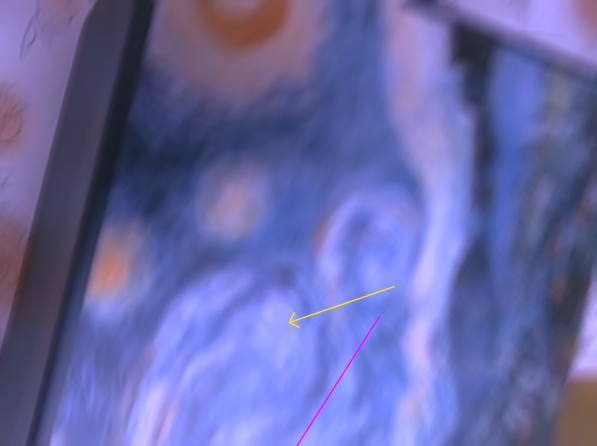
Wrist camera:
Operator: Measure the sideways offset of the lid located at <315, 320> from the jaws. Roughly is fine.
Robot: 2 centimeters right.
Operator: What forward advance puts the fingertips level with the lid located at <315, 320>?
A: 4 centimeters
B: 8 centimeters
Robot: A
